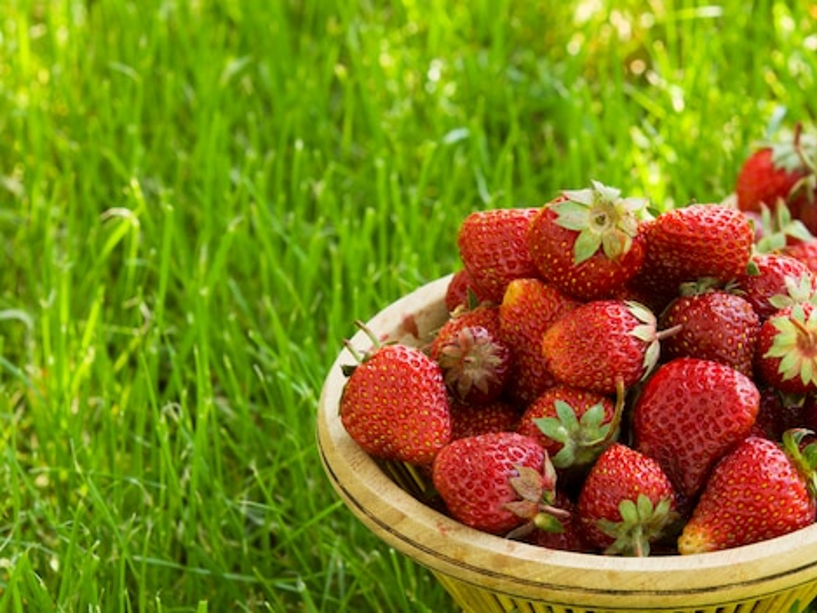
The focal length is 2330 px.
width of the strawberry calyx at (600, 220) in scene	0.026 m.
the ripe strawberry at (755, 497) camera range	0.655 m.
